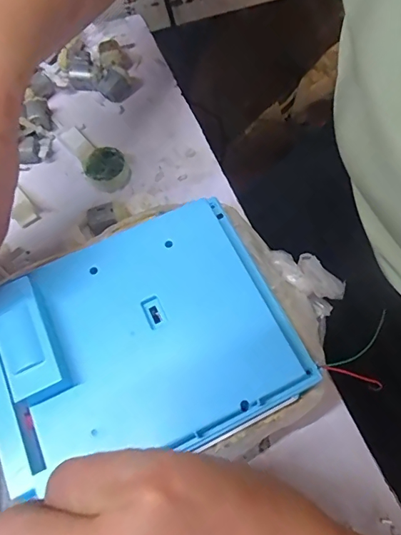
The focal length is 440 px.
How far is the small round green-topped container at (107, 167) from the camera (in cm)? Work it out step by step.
Opposite edges: (83, 169), (130, 169)
Actual span ≈ 3.7 cm
Span in pixels = 130 - 83 = 47 px
Depth = focal length * actual span / span in pixels = 440 * 3.7 / 47 = 34.6 cm
